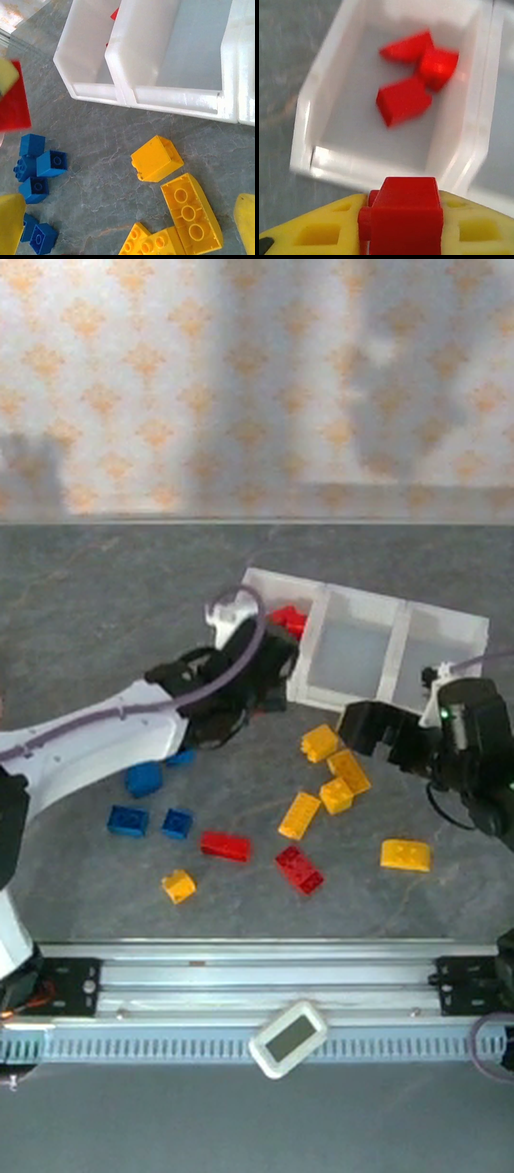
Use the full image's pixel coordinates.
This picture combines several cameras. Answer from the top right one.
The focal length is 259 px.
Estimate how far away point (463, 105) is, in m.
0.191
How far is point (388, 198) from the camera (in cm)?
7.8
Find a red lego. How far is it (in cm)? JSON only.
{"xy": [404, 204], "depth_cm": 7.4}
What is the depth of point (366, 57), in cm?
27.0
